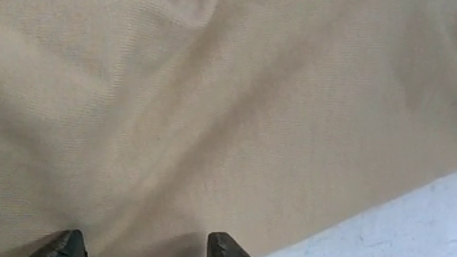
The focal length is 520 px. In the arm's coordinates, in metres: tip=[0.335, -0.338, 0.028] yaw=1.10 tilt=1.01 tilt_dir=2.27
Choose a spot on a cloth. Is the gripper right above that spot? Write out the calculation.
Cloth: pixel (151, 58)
Spot straight below the gripper: (127, 239)
Error right in the image ≈ 0.000 m
Error up in the image ≈ 0.053 m
Image right, in the arm's axes = (cos(yaw), sin(yaw)) = (cos(1.10), sin(1.10)) = (0.454, 0.891)
Image up, in the arm's axes = (-sin(yaw), cos(yaw)) = (-0.891, 0.454)
Move = error right × image right + error up × image up = 0.000 × (0.454, 0.891) + 0.053 × (-0.891, 0.454) = (-0.047, 0.024) m
Goal = tip + move = (0.335, -0.338) + (-0.047, 0.024) = (0.288, -0.314) m
Distance to move = √((-0.047)² + 0.024²) = 0.053 m
Lined up (within 0.02 m)? 0.053 ≥ 0.02, so no
